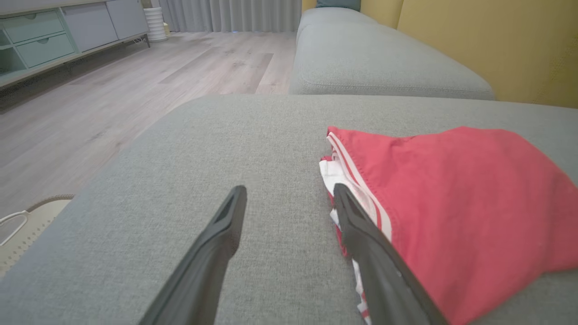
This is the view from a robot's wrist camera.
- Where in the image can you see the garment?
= column 451, row 207
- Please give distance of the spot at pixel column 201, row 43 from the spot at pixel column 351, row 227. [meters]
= 3.201
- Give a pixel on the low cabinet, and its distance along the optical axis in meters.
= column 54, row 36, 1.472 m
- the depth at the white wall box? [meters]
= no white wall box in this image
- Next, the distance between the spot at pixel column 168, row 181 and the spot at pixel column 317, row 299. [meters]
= 0.189
